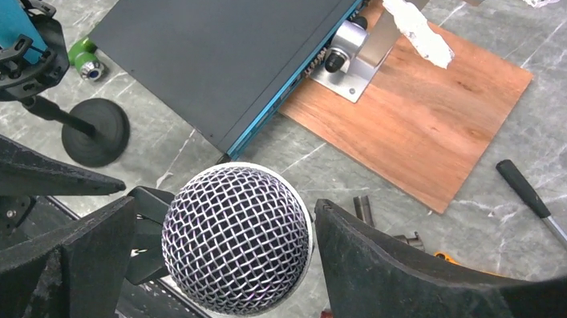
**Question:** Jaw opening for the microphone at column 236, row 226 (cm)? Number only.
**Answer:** 4.8

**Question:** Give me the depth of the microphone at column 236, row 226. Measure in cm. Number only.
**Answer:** 10.3

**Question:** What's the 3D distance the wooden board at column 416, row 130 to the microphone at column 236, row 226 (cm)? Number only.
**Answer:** 43.5

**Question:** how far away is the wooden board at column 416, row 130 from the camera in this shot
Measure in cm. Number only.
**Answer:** 46.2

